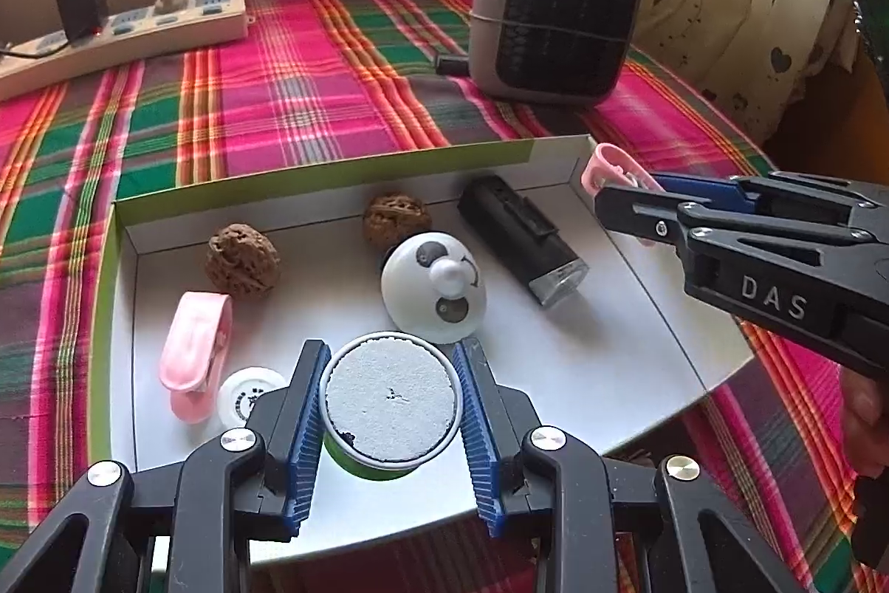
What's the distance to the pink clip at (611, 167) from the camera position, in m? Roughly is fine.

0.17 meters.

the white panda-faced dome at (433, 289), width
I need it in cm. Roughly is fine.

Best guess: 4 centimeters.

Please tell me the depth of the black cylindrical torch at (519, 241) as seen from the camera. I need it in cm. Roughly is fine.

It's 19 centimeters away.

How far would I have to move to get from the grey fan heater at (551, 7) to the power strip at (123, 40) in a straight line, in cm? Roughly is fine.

Straight line: 33 centimeters.

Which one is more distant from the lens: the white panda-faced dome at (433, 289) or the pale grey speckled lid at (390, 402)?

The white panda-faced dome is the more distant one.

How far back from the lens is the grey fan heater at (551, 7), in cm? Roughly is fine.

The depth is 25 centimeters.

